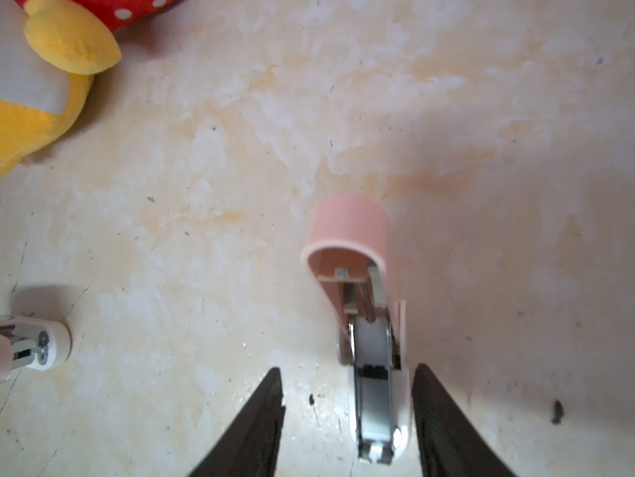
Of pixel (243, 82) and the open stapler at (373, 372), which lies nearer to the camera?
Looks like the open stapler at (373, 372).

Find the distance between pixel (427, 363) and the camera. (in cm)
Somewhere near 11.6 cm.

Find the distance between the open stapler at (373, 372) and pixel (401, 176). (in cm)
Roughly 8.0 cm.

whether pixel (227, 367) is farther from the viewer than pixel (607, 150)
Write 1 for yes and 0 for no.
1

